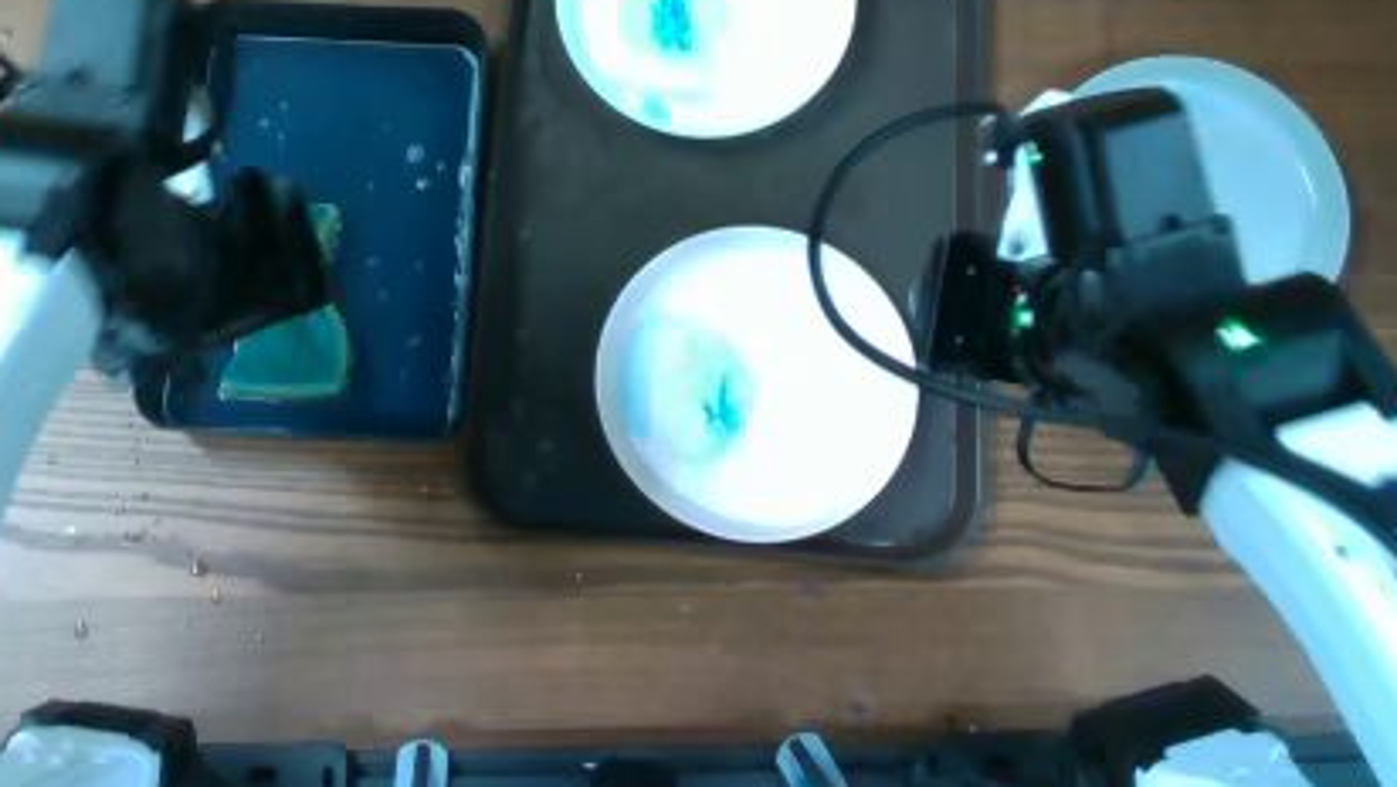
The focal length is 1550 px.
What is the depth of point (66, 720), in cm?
69.4
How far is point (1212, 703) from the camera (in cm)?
70.0
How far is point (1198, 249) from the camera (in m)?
0.589
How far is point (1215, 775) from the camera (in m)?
0.649
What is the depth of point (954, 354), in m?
0.706
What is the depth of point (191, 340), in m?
0.680
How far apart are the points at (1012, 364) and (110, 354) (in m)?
0.401
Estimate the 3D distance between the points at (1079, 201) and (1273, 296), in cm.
8.6
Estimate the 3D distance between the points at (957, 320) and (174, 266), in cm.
34.7
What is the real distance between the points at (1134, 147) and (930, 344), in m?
0.153
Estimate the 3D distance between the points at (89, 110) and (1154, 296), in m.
0.405
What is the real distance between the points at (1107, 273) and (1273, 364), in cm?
7.6
